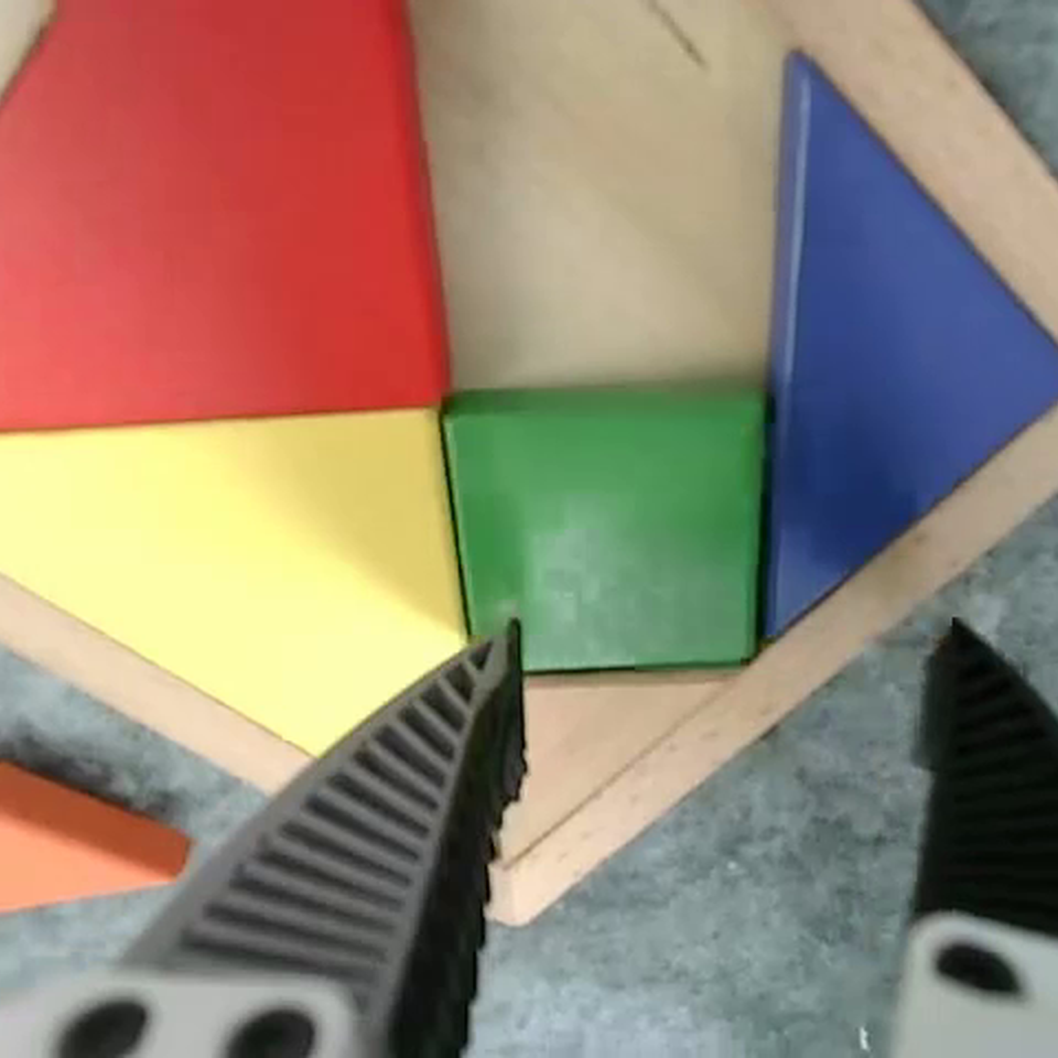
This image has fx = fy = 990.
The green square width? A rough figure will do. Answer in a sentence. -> The true width of the green square is 4 centimetres.
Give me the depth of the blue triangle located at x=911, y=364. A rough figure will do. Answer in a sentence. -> The blue triangle located at x=911, y=364 lies at roughly 11 centimetres from the camera.
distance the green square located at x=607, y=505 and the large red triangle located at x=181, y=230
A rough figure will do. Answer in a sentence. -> The Euclidean distance from the green square located at x=607, y=505 to the large red triangle located at x=181, y=230 measures 5 centimetres.
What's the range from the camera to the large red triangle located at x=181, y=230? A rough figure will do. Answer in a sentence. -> From the look of it, the large red triangle located at x=181, y=230 is 10 centimetres from the camera.
